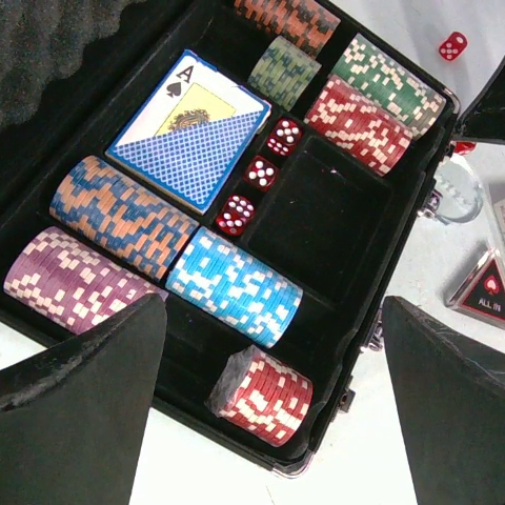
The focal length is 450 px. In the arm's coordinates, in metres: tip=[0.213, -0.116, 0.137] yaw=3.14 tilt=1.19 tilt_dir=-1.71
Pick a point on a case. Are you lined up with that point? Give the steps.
Case: at (327, 231)
Going straight down, the gripper lands at: (202, 340)
Gap right in the picture ~ 0.084 m
Gap up in the picture ~ 0.076 m
Picture right, in the arm's axes = (cos(yaw), sin(yaw)) = (cos(3.14), sin(3.14)) = (-1.000, 0.002)
Picture up, in the arm's axes = (-sin(yaw), cos(yaw)) = (-0.002, -1.000)
Move = gap right * picture right + gap up * picture up = 0.084 * (-1.000, 0.002) + 0.076 * (-0.002, -1.000) = (-0.084, -0.076) m
Target = tip + move = (0.213, -0.116) + (-0.084, -0.076) = (0.129, -0.192) m
Length of the move = sqrt((-0.084)**2 + (-0.076)**2) = 0.113 m
Lined up (within 0.02 m)? 0.113 >= 0.02, so no
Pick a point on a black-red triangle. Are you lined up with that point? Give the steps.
Black-red triangle: at (485, 300)
Going straight down, the gripper lands at: (202, 340)
Gap right in the picture ~ 0.220 m
Gap up in the picture ~ 0.037 m
Picture right, in the arm's axes = (cos(yaw), sin(yaw)) = (cos(3.14), sin(3.14)) = (-1.000, 0.002)
Picture up, in the arm's axes = (-sin(yaw), cos(yaw)) = (-0.002, -1.000)
Move = gap right * picture right + gap up * picture up = 0.220 * (-1.000, 0.002) + 0.037 * (-0.002, -1.000) = (-0.220, -0.037) m
Target = tip + move = (0.213, -0.116) + (-0.220, -0.037) = (-0.007, -0.153) m
Length of the move = sqrt((-0.220)**2 + (-0.037)**2) = 0.223 m
Lined up (within 0.02 m)? 0.223 >= 0.02, so no
